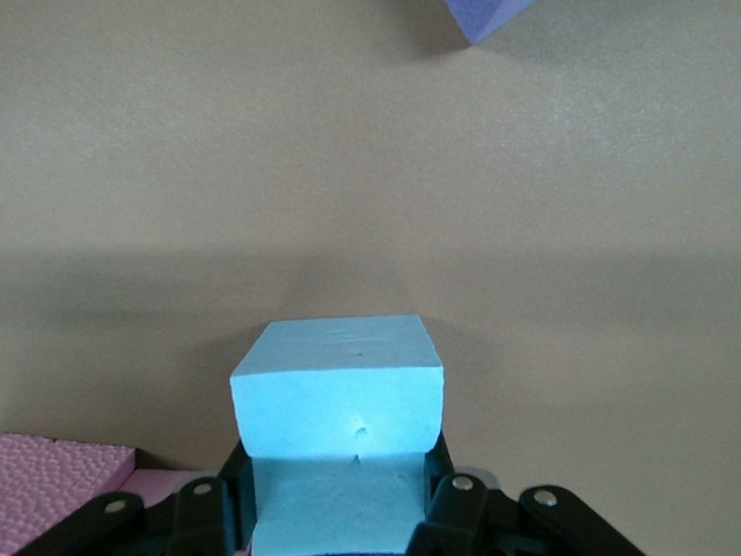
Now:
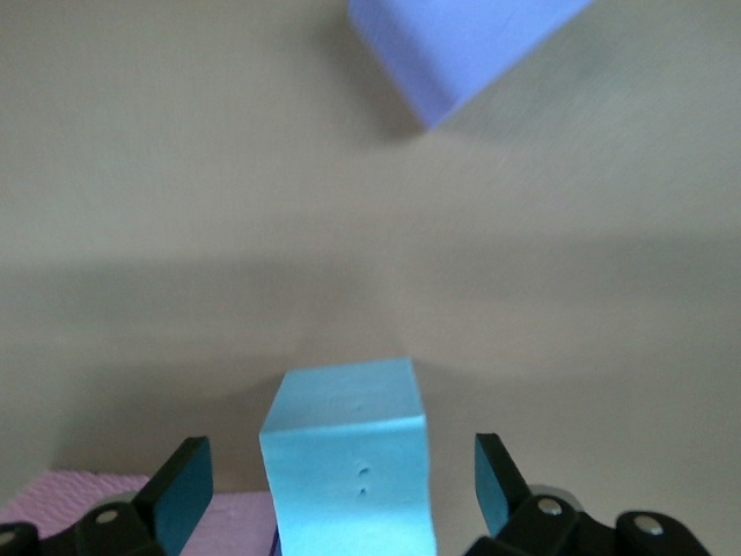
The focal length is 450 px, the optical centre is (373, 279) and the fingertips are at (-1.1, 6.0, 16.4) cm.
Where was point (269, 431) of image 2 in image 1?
[243, 374]
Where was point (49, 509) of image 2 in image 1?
out of view
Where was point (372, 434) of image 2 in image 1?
[374, 379]
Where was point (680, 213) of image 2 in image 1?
out of view
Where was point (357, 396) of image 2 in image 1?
[357, 344]
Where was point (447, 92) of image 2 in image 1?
out of view
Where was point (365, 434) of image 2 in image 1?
[366, 379]
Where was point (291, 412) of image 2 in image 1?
[273, 356]
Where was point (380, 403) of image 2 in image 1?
[385, 351]
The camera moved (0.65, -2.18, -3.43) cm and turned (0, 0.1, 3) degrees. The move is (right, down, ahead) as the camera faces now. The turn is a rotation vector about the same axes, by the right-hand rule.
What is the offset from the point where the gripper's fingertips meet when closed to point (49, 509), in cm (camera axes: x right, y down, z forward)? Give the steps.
Match in image 1: out of view, so can't triangulate
Depth: about 21.9 cm
Right of the camera: about -16.0 cm
Down from the camera: about 11.3 cm
Offset = (right, down, depth) - fingertips = (-16.0, 11.3, 21.9) - (-1.1, 6.0, 16.4) = (-14.9, 5.3, 5.5) cm
Is that point where the fingertips would close? no
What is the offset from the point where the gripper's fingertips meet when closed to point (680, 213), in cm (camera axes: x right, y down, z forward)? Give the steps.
Match in image 1: out of view, so can't triangulate
Depth: about 20.6 cm
Right of the camera: about 14.2 cm
Down from the camera: about -3.1 cm
Offset = (right, down, depth) - fingertips = (14.2, -3.1, 20.6) - (-1.1, 6.0, 16.4) = (15.3, -9.1, 4.2) cm
Is that point where the fingertips would close? no
